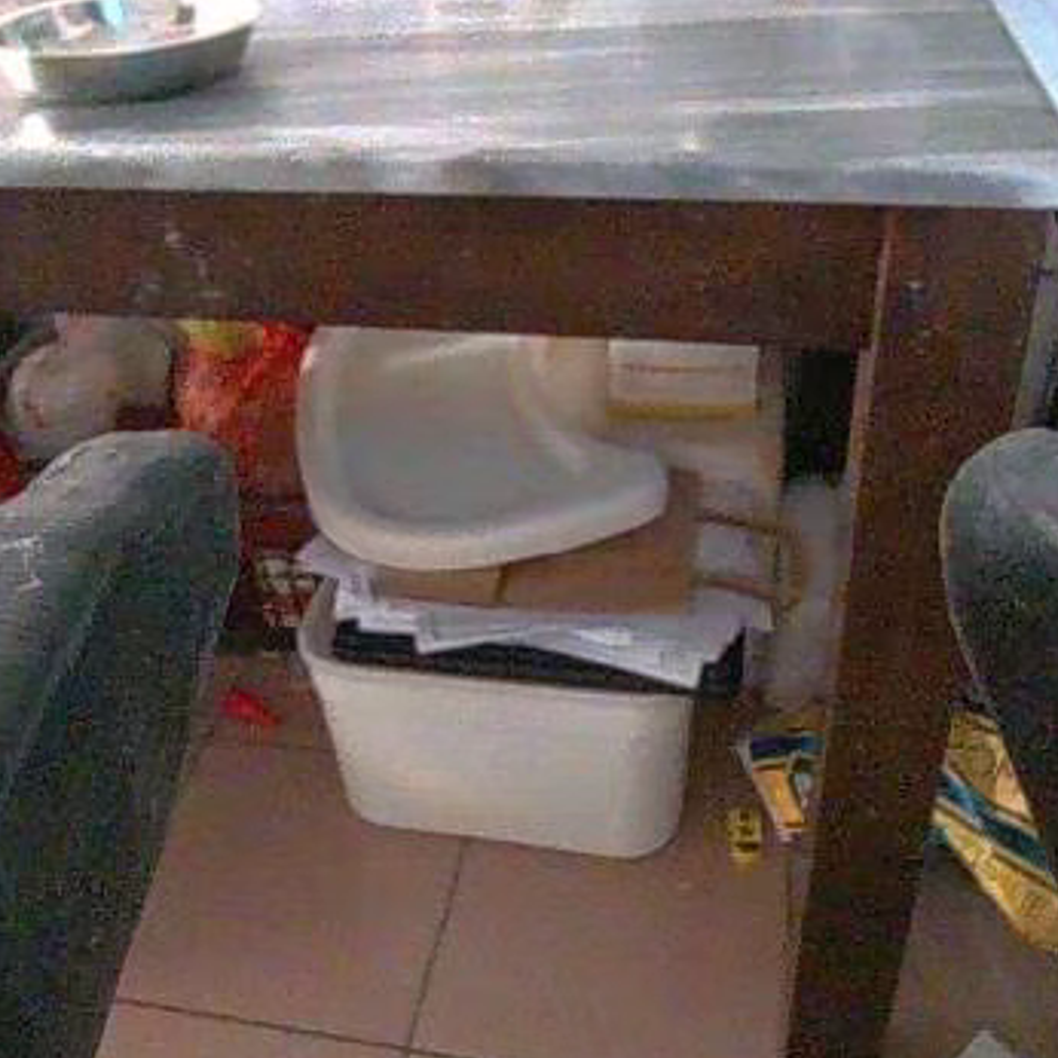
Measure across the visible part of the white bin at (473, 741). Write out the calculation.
Physical span ≈ 31.3 cm
Edges: (319, 692), (680, 807)
Apparent span = √((680 - 319)² + (807 - 692)²) = 379 px
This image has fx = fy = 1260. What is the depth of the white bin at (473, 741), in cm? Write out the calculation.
Depth = focal length × physical span / apparent span = 1260 × 31.3 / 379 = 104.1 cm
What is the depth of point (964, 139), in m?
0.478
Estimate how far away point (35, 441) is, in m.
1.199
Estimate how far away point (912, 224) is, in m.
0.482
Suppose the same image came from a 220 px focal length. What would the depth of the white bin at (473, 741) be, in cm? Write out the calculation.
Depth = focal length × physical span / apparent span = 220 × 31.3 / 379 = 18.2 cm
